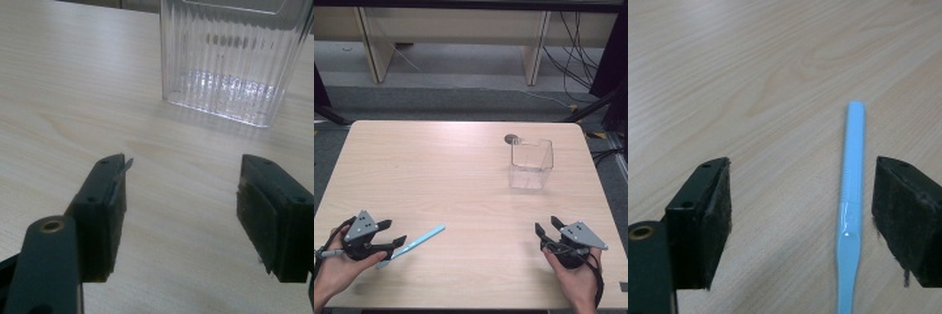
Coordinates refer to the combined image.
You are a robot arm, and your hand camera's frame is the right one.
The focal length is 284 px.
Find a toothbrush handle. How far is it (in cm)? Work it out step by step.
Location: (850, 196)
Edges: (839, 206), (862, 208)
Apparent size = √((862 − 839)² + (208 − 206)²) = 23 px
Actual size ≈ 1.3 cm
Distance from the camera = focal length × actual size ÷ apparent size = 284 × 1.3 ÷ 23 = 16.1 cm
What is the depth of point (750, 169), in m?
0.172
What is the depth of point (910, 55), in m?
0.262
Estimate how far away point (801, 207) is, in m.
0.157
